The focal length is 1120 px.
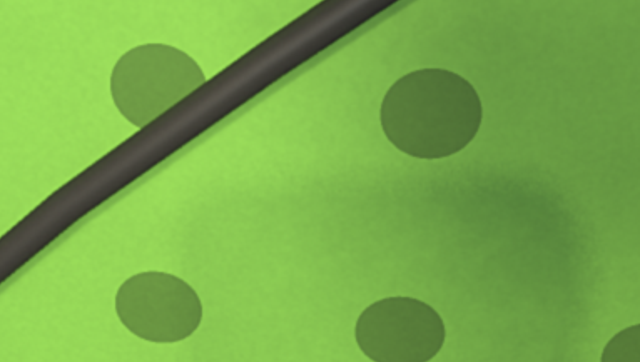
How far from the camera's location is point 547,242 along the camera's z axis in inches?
4.68

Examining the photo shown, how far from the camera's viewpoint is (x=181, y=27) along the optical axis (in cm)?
10.9

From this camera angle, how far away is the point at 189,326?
0.127 metres

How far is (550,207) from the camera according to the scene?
0.117 metres
